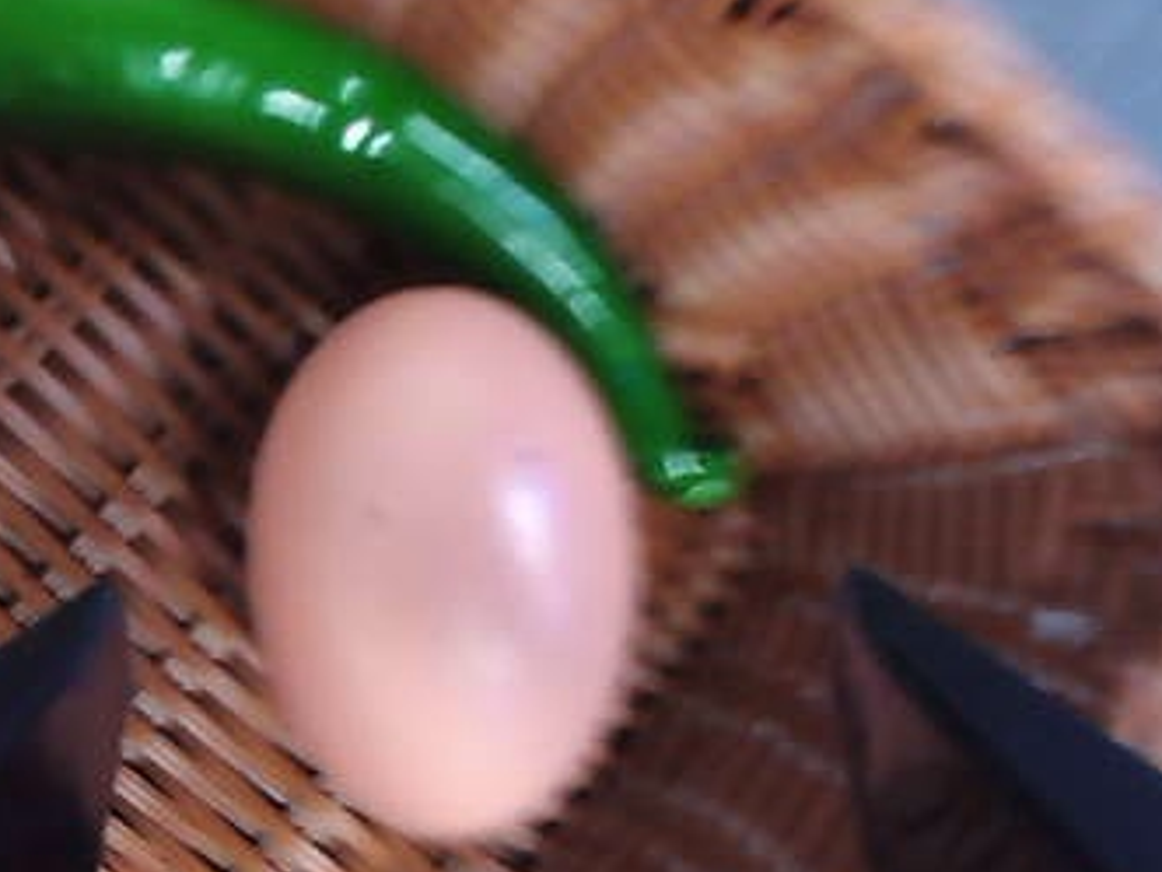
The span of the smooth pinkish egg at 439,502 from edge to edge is 0.043 metres.
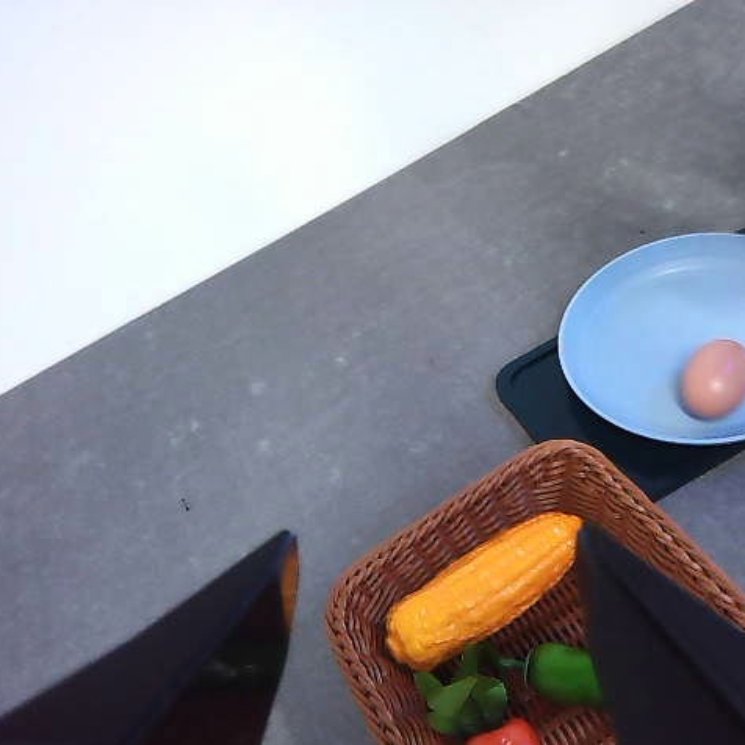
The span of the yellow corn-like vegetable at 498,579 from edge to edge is 0.045 metres.
